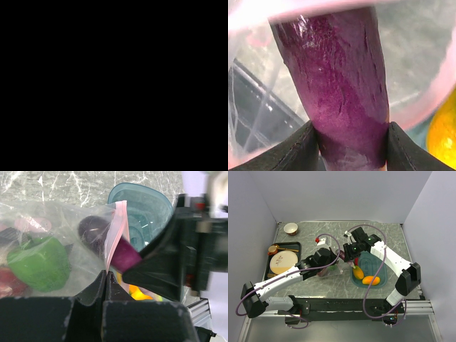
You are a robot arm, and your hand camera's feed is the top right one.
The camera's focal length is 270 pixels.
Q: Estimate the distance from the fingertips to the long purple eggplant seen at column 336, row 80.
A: 1.9 in
